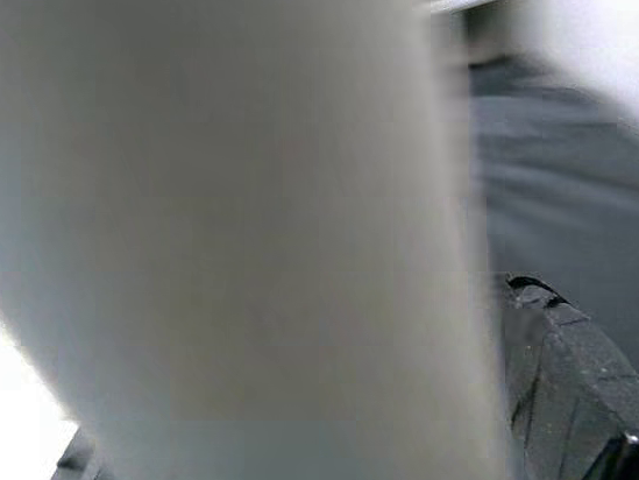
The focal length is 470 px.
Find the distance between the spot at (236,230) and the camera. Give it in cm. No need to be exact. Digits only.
4

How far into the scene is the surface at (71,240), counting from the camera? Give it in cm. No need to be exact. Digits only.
4

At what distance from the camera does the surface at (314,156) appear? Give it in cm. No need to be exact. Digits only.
4

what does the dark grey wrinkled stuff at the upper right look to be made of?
fabric, by the look of it

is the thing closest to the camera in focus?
No, it's badly blurred with no clear detail.

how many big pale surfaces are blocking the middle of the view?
There is one.

